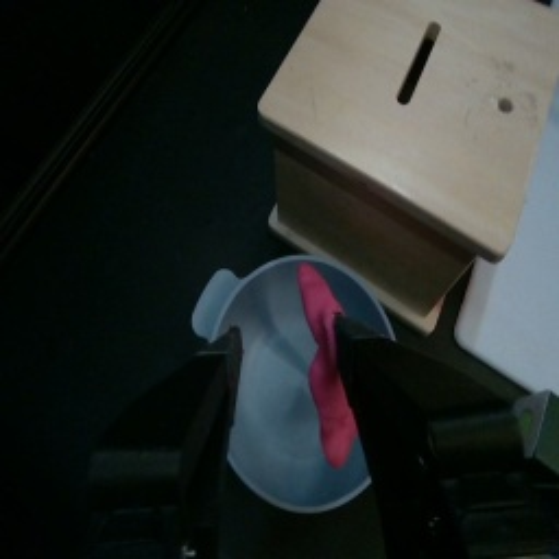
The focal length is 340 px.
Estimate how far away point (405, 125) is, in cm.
18.9
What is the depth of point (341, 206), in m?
0.22
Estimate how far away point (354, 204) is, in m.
0.21
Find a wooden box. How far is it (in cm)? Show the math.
Location: (407, 132)
Edges: (261, 106), (526, 179)
Size in pixels = sqrt((526 - 261)^2 + (179 - 106)^2) = 275 px
Actual size ≈ 14.6 cm
Distance = focal length * actual size / size in pixels = 340 * 14.6 / 275 = 18.1 cm
